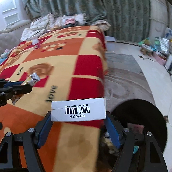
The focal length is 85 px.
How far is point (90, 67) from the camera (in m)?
0.27
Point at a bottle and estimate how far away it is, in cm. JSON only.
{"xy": [36, 43], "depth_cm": 46.1}
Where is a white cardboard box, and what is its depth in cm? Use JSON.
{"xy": [78, 109], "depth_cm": 9.7}
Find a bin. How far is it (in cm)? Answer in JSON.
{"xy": [145, 114], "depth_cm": 19.2}
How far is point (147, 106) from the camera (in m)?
0.18
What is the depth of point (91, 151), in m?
0.13
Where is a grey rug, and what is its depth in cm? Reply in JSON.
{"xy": [124, 76], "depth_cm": 86.6}
